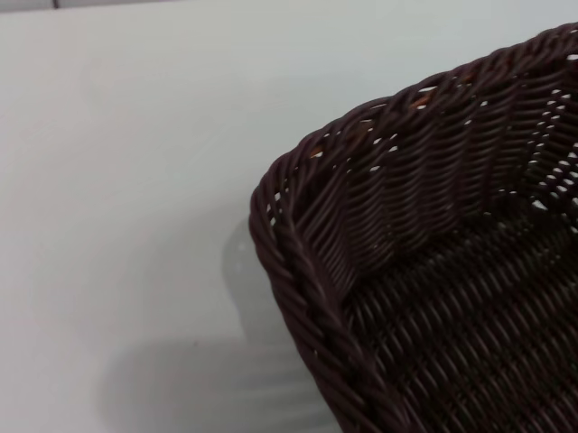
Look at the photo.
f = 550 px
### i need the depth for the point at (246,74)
40.3 centimetres.

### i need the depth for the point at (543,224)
33.8 centimetres.

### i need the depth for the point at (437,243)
32.4 centimetres.

